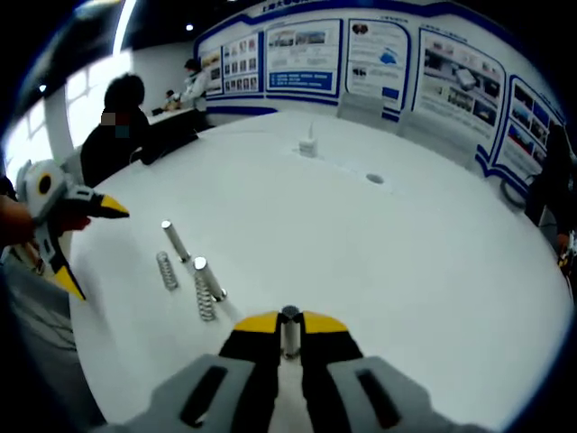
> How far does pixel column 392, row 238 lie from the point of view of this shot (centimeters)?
23.8 centimeters
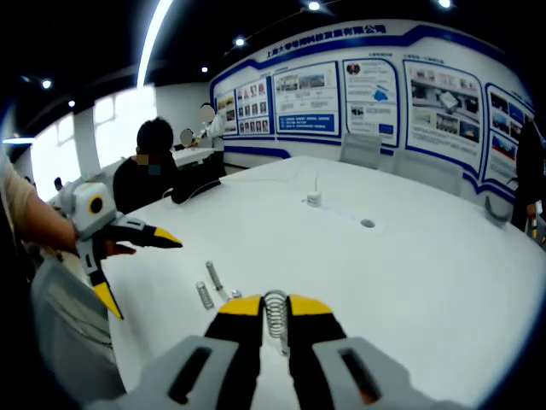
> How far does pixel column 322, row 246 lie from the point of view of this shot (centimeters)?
35.4 centimeters
